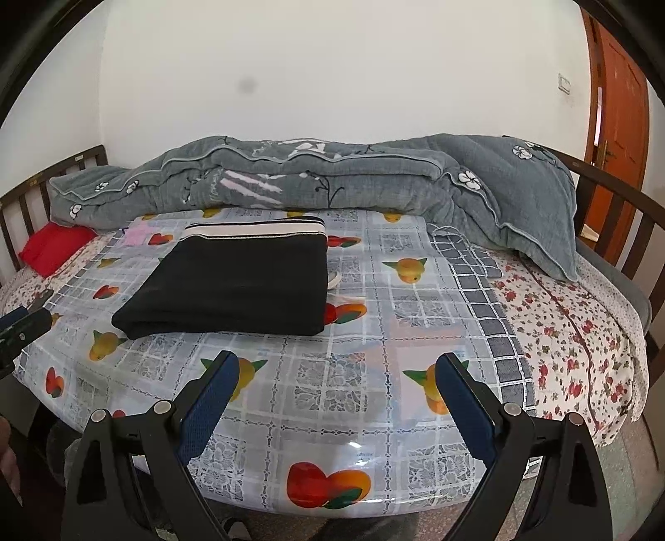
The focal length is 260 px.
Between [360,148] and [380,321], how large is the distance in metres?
0.476

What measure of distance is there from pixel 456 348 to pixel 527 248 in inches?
13.65

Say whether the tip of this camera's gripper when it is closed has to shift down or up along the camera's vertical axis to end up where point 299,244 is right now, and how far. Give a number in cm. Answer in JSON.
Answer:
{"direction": "up", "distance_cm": 9.9}

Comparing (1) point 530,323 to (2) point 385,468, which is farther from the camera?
(1) point 530,323

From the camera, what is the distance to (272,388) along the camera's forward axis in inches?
10.14

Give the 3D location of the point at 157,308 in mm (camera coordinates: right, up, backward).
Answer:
(-261, -36, -307)

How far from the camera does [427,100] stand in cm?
68.9

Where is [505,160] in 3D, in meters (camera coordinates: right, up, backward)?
(0.457, 0.333, -0.530)

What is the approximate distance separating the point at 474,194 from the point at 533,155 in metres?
0.252

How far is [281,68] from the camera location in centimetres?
64.6

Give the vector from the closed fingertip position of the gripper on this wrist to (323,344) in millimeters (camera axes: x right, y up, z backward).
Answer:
(-17, -39, -179)

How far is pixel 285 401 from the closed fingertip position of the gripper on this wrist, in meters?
0.158

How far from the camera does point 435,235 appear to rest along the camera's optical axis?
1.875 feet

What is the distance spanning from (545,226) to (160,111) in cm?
138.3

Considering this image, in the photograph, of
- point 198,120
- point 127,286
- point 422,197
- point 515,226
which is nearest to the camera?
point 127,286

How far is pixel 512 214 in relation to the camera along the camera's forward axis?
0.485 m

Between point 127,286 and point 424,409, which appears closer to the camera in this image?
point 424,409

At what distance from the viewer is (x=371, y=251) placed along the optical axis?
1.678 ft

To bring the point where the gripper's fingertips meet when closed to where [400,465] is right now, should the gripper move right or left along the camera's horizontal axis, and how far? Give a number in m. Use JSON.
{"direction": "right", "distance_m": 0.062}

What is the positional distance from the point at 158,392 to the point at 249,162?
22.78 inches

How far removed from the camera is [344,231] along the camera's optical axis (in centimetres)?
58.8

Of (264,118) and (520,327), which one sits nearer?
(520,327)

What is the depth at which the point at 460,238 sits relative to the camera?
0.549 metres

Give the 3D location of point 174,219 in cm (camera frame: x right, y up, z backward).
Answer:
(-47.0, 18.5, -61.8)

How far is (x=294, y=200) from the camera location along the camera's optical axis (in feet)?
1.964

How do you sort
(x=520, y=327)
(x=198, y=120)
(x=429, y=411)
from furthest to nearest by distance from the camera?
(x=198, y=120) > (x=520, y=327) > (x=429, y=411)

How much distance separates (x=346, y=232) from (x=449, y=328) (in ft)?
1.127
